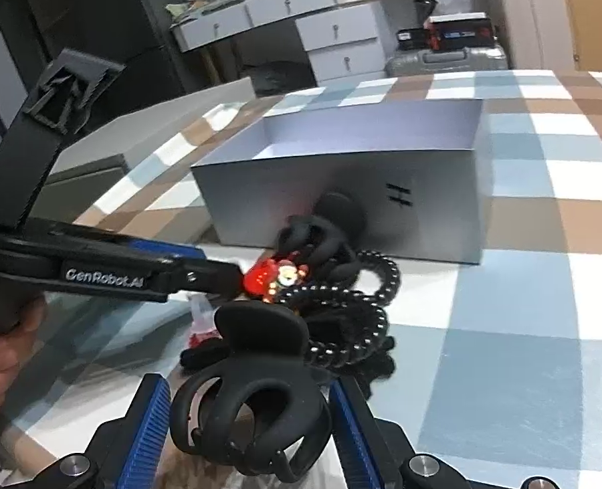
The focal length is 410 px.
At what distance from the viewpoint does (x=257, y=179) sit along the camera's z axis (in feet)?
0.800

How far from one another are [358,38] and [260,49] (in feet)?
2.490

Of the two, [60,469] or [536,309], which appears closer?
[60,469]

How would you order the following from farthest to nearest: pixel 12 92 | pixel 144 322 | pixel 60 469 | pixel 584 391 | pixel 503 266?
1. pixel 12 92
2. pixel 144 322
3. pixel 503 266
4. pixel 584 391
5. pixel 60 469

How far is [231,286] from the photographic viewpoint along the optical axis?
0.736 feet

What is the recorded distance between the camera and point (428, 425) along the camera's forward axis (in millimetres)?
138

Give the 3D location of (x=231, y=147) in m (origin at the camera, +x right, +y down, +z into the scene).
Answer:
(-0.050, -0.072, 0.297)

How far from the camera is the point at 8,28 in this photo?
201.4 centimetres

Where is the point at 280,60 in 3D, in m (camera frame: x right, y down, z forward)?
(-0.091, -1.028, 2.143)

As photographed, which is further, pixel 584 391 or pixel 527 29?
pixel 527 29

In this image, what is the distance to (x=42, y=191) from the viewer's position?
2.069 ft

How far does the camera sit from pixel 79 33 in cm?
188.2

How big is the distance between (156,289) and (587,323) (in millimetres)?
192

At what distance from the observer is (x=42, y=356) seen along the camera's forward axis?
0.235 metres

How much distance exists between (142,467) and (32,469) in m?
0.139

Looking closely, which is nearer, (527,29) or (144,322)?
(144,322)

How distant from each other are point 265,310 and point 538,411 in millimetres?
110

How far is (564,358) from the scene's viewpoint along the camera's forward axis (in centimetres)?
14.1

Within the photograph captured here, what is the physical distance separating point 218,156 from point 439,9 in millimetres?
1693

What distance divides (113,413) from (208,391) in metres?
0.099

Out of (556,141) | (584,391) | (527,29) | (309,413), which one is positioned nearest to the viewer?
(309,413)

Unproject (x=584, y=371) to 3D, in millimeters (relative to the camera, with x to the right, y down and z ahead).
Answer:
(117, 47, 133)

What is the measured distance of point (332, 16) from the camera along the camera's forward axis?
156.5cm
